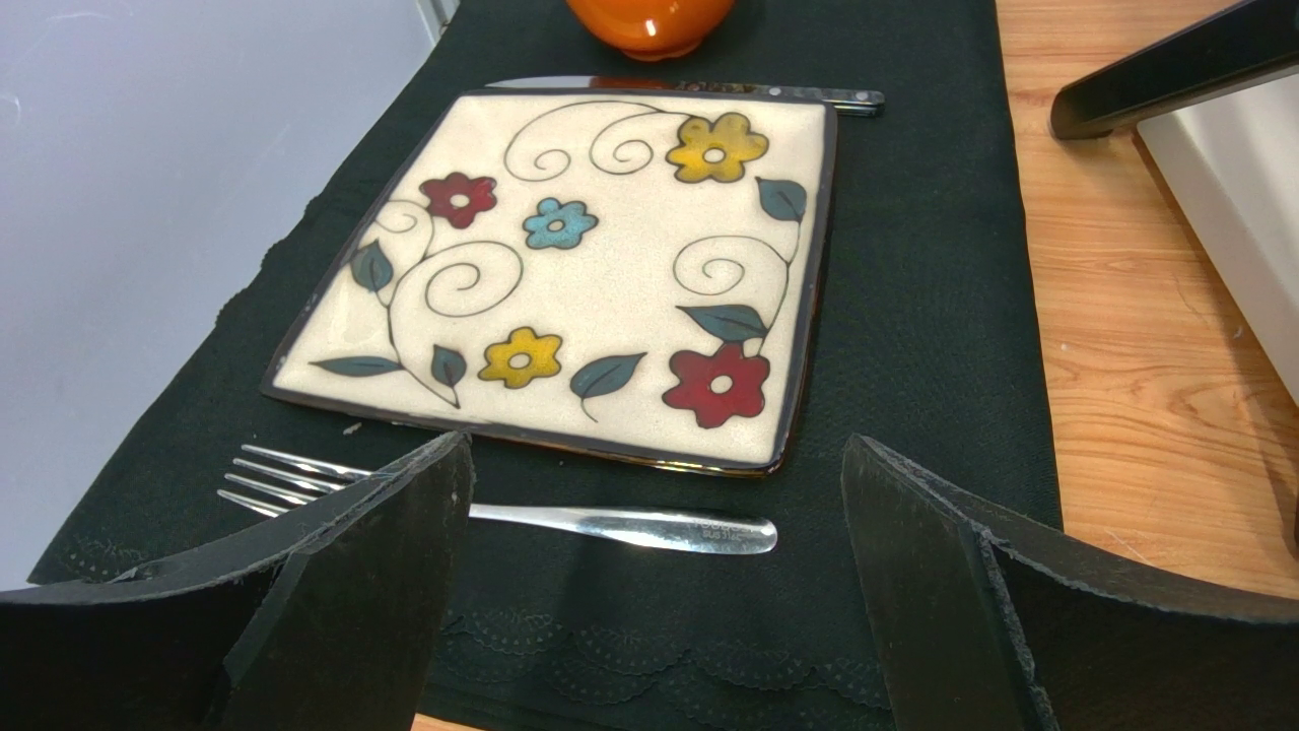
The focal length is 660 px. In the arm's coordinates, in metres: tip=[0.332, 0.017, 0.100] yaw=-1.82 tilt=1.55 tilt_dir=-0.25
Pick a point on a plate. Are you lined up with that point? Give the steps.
Plate: at (564, 274)
Spot straight below the gripper: (688, 587)
Gap right in the picture ≈ -0.051 m
Gap up in the picture ≈ 0.138 m
Picture right, in the arm's axes = (cos(yaw), sin(yaw)) = (cos(-1.82), sin(-1.82)) = (-0.247, -0.969)
Picture up, in the arm's axes = (-sin(yaw), cos(yaw)) = (0.969, -0.247)
Move = gap right × picture right + gap up × picture up = -0.051 × (-0.247, -0.969) + 0.138 × (0.969, -0.247) = (0.146, 0.015) m
Goal = tip + move = (0.332, 0.017) + (0.146, 0.015) = (0.478, 0.032) m
Distance to move = √(0.146² + 0.015²) = 0.147 m
Lined up (within 0.02 m)? 0.147 ≥ 0.02, so no
